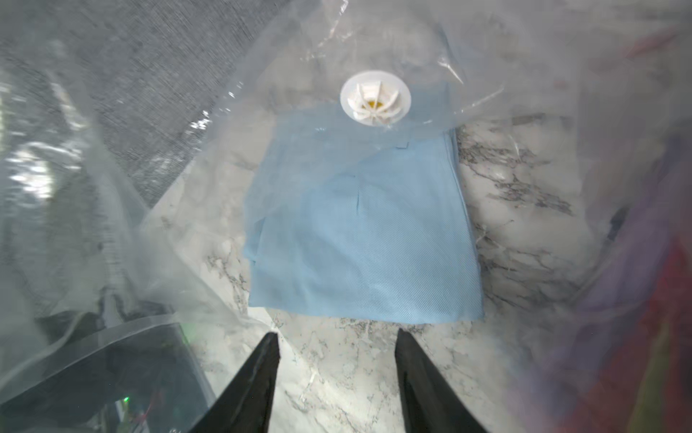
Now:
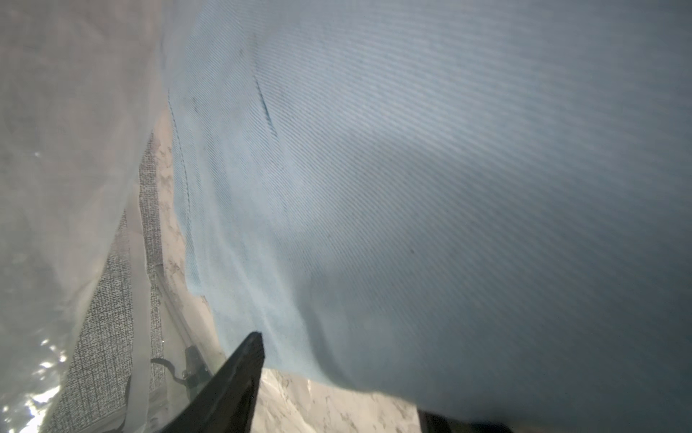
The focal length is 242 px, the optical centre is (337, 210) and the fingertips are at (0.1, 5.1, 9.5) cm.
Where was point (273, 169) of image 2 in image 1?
[350, 224]
